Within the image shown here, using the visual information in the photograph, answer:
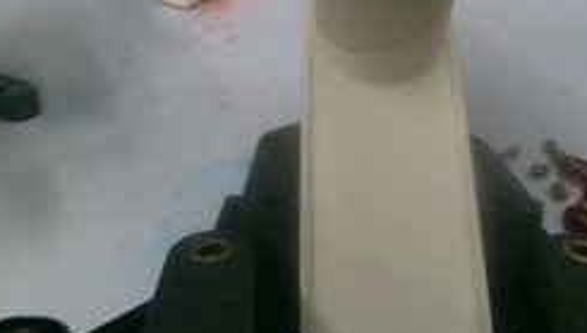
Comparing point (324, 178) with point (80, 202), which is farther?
point (80, 202)

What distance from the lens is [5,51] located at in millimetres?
314

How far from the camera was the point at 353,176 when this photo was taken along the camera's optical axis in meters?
0.08

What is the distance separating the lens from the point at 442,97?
8.9 cm

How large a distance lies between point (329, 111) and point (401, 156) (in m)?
0.01

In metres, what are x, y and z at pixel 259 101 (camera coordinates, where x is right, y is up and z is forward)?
(-0.014, 0.028, 0.227)

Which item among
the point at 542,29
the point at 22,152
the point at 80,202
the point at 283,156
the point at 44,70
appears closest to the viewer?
the point at 283,156

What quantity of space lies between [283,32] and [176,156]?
0.262ft

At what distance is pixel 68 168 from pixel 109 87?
4.9 cm

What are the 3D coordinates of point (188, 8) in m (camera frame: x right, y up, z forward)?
(-0.057, 0.086, 0.285)

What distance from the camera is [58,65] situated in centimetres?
28.9

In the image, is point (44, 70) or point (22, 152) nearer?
point (22, 152)

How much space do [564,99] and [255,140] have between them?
4.68 inches

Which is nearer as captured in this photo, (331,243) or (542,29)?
(331,243)

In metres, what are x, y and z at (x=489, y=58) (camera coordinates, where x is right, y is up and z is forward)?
(0.079, 0.043, 0.203)

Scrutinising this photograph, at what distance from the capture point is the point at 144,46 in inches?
10.88

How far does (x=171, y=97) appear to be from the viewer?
0.25 metres

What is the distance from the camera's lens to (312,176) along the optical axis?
84mm

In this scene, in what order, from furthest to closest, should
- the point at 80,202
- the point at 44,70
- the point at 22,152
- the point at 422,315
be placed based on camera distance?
the point at 44,70 → the point at 22,152 → the point at 80,202 → the point at 422,315

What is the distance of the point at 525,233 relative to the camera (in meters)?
0.08

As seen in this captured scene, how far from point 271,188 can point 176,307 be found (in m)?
0.03

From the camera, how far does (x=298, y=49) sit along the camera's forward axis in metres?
0.24

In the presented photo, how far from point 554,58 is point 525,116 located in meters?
0.03
